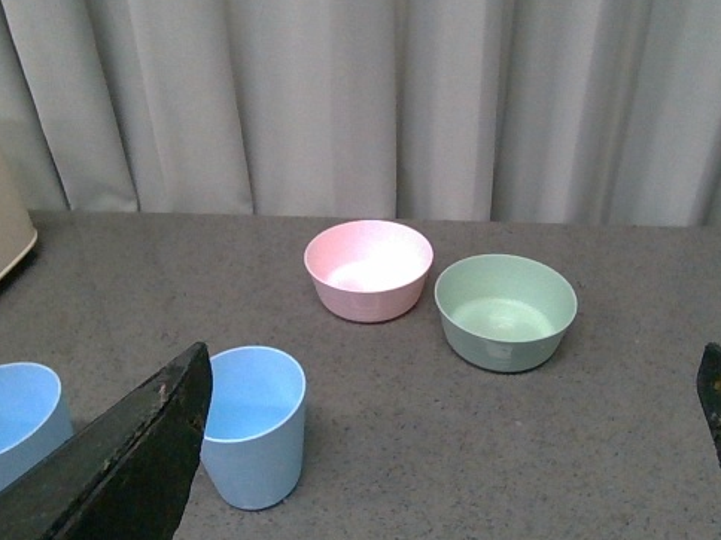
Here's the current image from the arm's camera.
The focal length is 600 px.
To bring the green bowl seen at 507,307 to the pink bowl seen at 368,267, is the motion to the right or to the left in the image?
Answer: Left.
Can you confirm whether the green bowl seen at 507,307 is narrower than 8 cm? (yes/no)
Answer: No.
